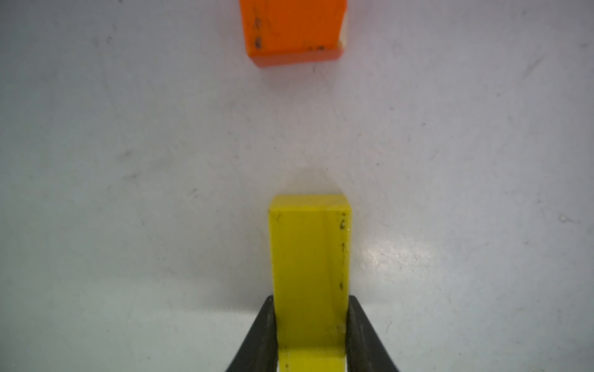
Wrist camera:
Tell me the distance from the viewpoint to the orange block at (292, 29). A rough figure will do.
roughly 5cm
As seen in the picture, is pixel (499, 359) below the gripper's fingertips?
yes
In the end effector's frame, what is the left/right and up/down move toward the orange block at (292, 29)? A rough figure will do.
0cm left, 10cm up
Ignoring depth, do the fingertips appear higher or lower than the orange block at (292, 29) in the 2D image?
lower
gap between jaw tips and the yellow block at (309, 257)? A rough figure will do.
roughly 3cm
